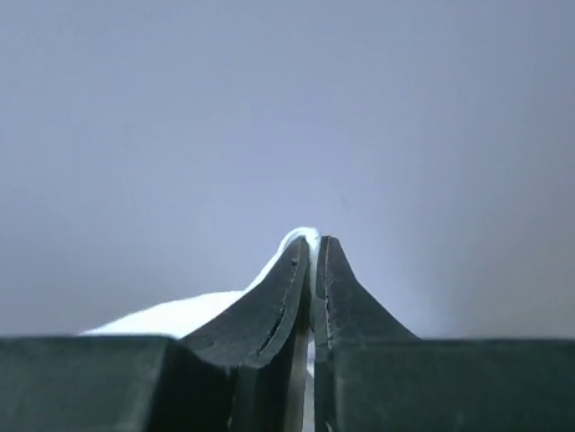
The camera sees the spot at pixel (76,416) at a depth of 3.3 cm.
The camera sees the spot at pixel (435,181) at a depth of 44.1 cm.
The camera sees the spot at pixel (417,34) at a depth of 35.0 cm.
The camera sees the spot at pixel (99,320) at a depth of 71.7 cm.
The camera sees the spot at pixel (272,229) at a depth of 52.3 cm.
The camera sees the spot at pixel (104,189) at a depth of 52.7 cm.
